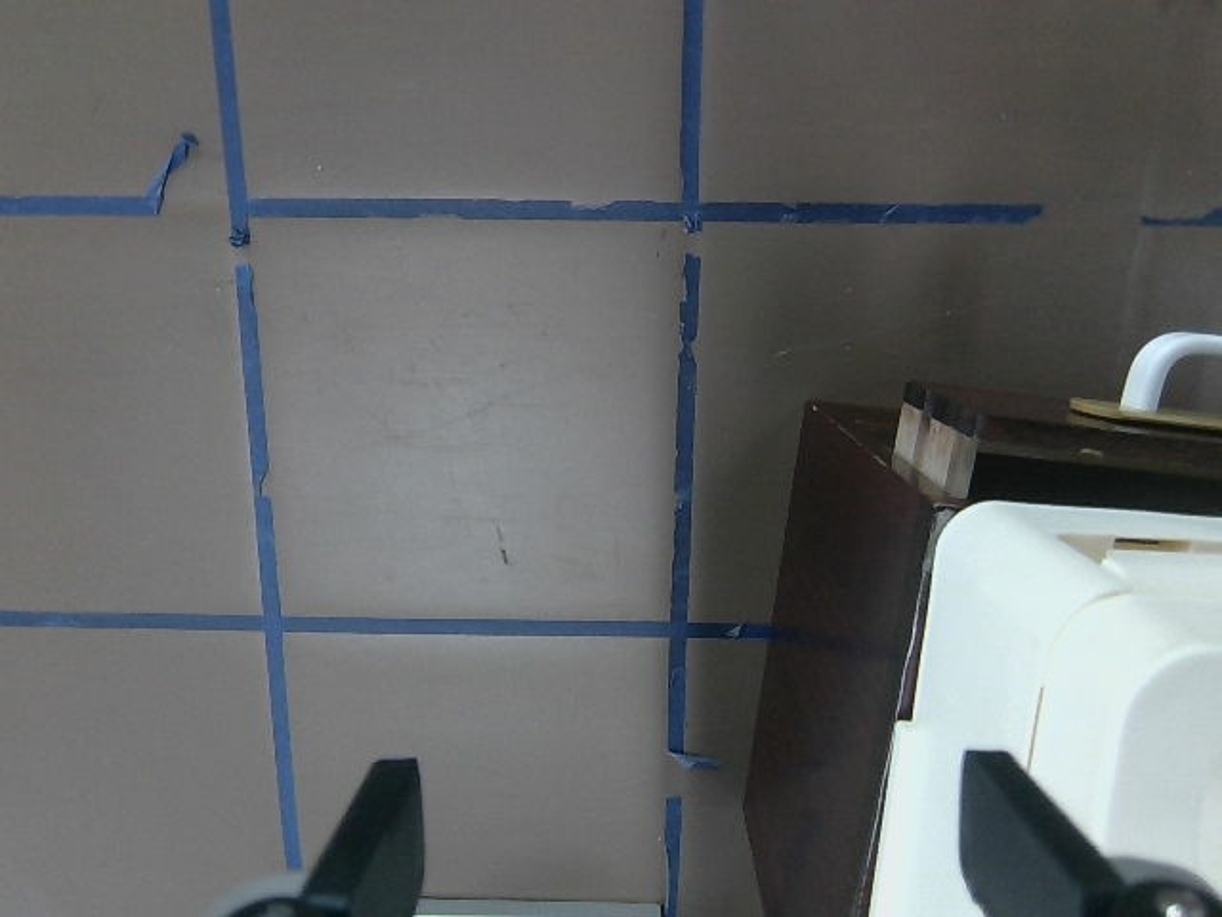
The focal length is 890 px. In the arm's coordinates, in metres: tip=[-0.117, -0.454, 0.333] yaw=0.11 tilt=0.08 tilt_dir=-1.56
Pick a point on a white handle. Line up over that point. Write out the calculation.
White handle: pixel (1165, 352)
Spot straight below the gripper: (647, 447)
Gap right in the image ≈ 0.210 m
Gap up in the image ≈ 0.057 m
Image right, in the arm's axes = (cos(yaw), sin(yaw)) = (cos(0.11), sin(0.11)) = (0.994, 0.110)
Image up, in the arm's axes = (-sin(yaw), cos(yaw)) = (-0.110, 0.994)
Move = gap right × image right + gap up × image up = 0.210 × (0.994, 0.110) + 0.057 × (-0.110, 0.994) = (0.202, 0.080) m
Goal = tip + move = (-0.117, -0.454) + (0.202, 0.080) = (0.085, -0.374) m
Distance to move = √(0.202² + 0.080²) = 0.217 m
Lined up already (within 0.02 m)? 0.217 ≥ 0.02, so no
